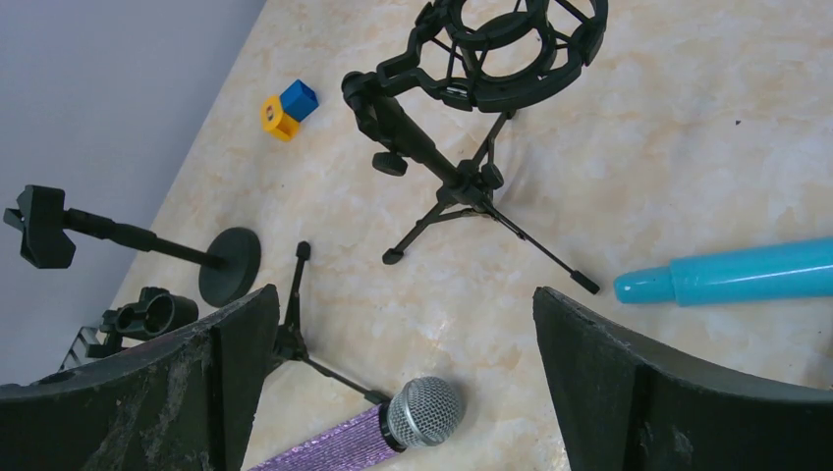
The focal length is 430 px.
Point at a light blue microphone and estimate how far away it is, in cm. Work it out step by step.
Position in the image: (737, 276)
Opposite edges: (722, 253), (726, 302)
Apparent size = √((726 − 722)² + (302 − 253)²) = 49 px
Real size ≈ 3.0 cm
Distance from the camera = focal length × real size ÷ apparent size = 430 × 3.0 ÷ 49 = 26.3 cm
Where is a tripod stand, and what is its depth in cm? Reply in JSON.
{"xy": [413, 137], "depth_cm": 26.3}
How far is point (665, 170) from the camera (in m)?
0.32
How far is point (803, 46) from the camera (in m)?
0.29
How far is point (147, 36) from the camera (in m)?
0.70
